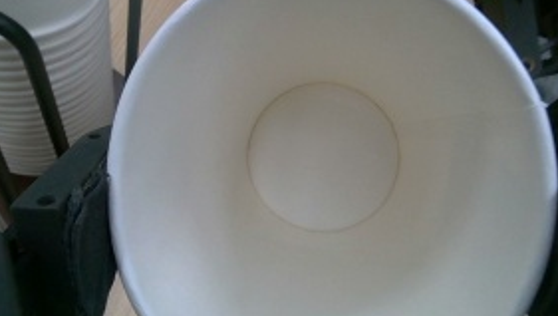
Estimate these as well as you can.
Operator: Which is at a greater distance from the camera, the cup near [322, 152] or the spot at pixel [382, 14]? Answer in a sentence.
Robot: In this photo, of the cup near [322, 152] and the spot at pixel [382, 14], the more distant one is the cup near [322, 152].
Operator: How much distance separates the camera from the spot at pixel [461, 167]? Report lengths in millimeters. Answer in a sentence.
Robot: The estimated depth of the spot at pixel [461, 167] from the camera is 91 mm.
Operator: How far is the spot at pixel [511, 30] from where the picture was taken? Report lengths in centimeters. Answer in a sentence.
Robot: Seen from the camera, the spot at pixel [511, 30] lies at a depth of 15.3 cm.
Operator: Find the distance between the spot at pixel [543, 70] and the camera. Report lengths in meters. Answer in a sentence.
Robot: The distance from the camera to the spot at pixel [543, 70] is 0.160 m.
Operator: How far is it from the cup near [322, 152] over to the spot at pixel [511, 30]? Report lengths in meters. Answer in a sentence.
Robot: The distance separating the cup near [322, 152] and the spot at pixel [511, 30] is roughly 0.085 m.
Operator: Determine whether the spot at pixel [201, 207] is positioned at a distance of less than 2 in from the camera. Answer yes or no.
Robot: No.
